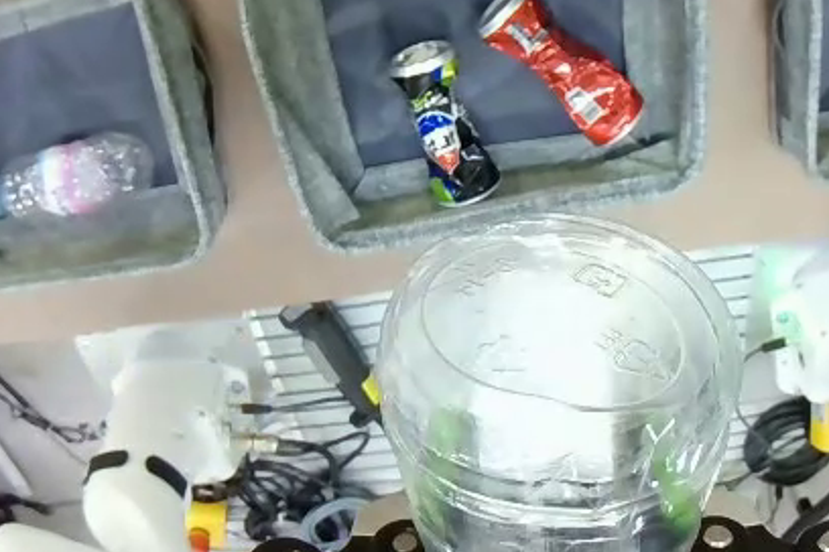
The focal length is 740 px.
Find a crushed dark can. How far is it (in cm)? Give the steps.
Position in the image: (462, 169)
Edge pixels: (414, 44), (472, 202)
Size in the image = sqrt((472 - 414)^2 + (202 - 44)^2) = 168 px
Actual size: about 12.0 cm
Distance from the camera = focal length * actual size / size in the image = 740 * 12.0 / 168 = 52.9 cm
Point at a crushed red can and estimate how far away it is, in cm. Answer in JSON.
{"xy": [602, 102], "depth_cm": 50.4}
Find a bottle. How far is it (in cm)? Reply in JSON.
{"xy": [78, 177], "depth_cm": 49.4}
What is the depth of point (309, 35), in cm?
49.1
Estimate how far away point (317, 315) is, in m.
0.786
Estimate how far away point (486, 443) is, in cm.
9.5
